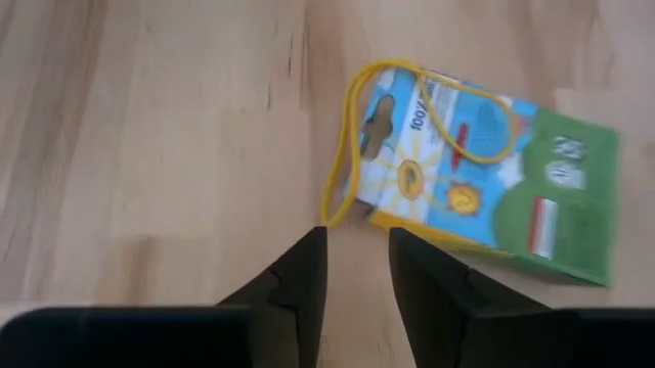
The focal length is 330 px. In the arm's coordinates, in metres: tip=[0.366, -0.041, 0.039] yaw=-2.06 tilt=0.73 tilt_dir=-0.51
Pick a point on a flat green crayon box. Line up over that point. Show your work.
Flat green crayon box: at (491, 178)
Going straight down, the gripper lands at: (351, 264)
Error right in the image ≈ 0.058 m
Error up in the image ≈ 0.031 m
Image right, in the arm's axes = (cos(yaw), sin(yaw)) = (cos(-2.06), sin(-2.06)) = (-0.470, -0.883)
Image up, in the arm's axes = (-sin(yaw), cos(yaw)) = (0.883, -0.470)
Move = error right × image right + error up × image up = 0.058 × (-0.470, -0.883) + 0.031 × (0.883, -0.470) = (0.000, -0.066) m
Goal = tip + move = (0.366, -0.041) + (0.000, -0.066) = (0.366, -0.107) m
Length of the move = √(0.000² + (-0.066)²) = 0.066 m
Lined up to begin with (within 0.02 m)? 0.066 ≥ 0.02, so no
